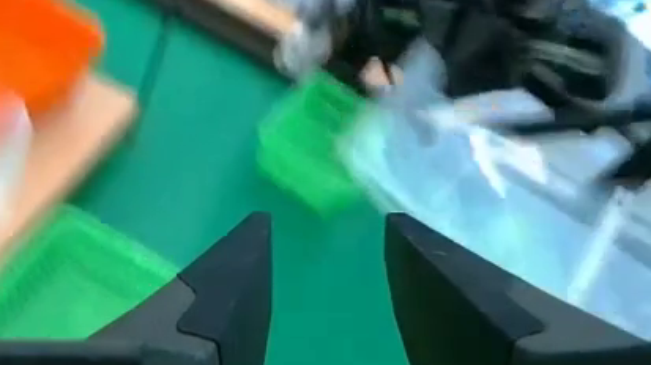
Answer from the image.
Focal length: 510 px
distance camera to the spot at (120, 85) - 50.8 cm
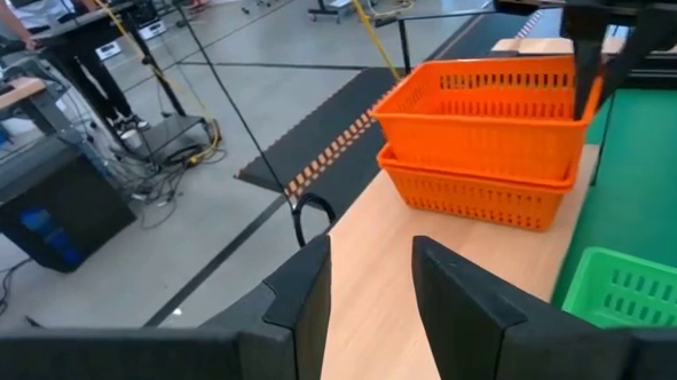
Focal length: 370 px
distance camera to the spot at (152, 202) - 227.8 cm
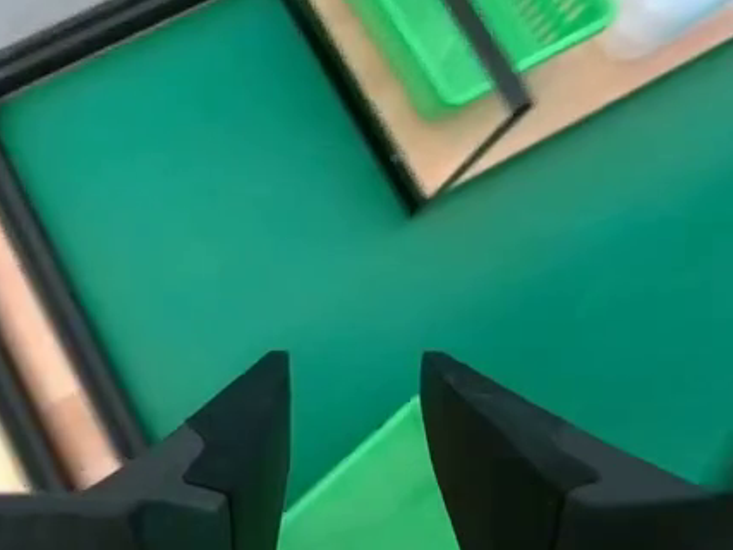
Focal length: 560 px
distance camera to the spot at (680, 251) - 42.7 cm
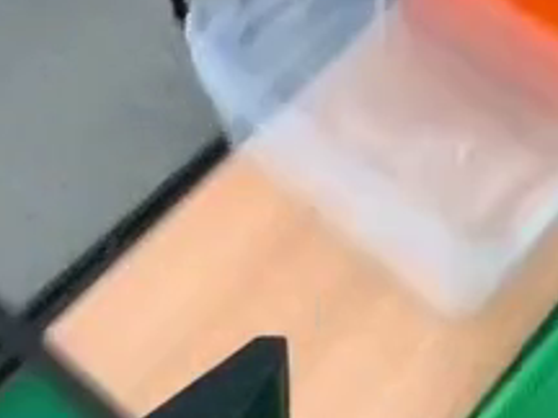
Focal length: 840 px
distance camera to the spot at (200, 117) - 156.4 cm
